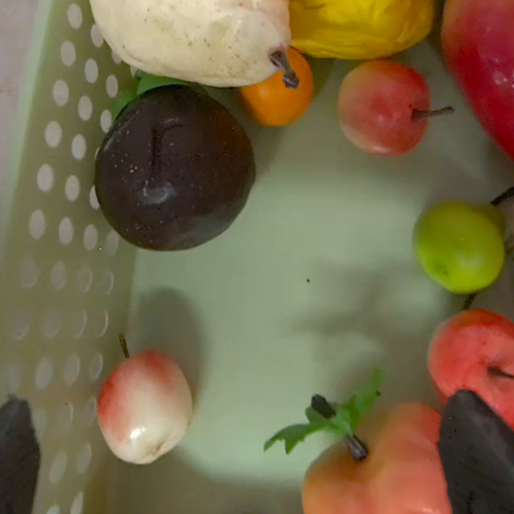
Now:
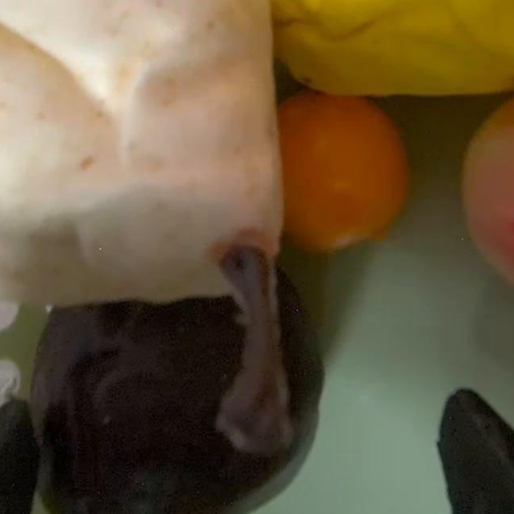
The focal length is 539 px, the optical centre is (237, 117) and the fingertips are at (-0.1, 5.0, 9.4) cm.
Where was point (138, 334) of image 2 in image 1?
[190, 116]
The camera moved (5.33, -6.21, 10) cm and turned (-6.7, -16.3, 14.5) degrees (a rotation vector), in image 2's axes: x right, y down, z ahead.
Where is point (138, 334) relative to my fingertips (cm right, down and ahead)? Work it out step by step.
Same point in image 1: (190, 116)
Lens distortion: small
Without the rotation = (190, 116) rotated by (6.7, 16.3, -14.5) degrees = (337, 45)
Parallax in y = 45 - 334 = -289 px
Pixels from centre = 45 - 117 = -72 px
Depth = (focal length * move down - pixels from centre * move ahead) / parallax = (539 * (-6.21) - (-72) * 10) / (-289) = (-3347.19 - (-720)) / (-289) = -2627.19 / (-289) = 9.1 cm
Right of the camera ~ -1.7 cm
Down from the camera ~ 3.4 cm
From the fingertips = (right, down, depth) - fingertips = (-1.7, 3.4, 9.1) - (-0.1, 5.0, 9.4) = (-1.6, -1.6, -0.3) cm
Between the fingers? maybe
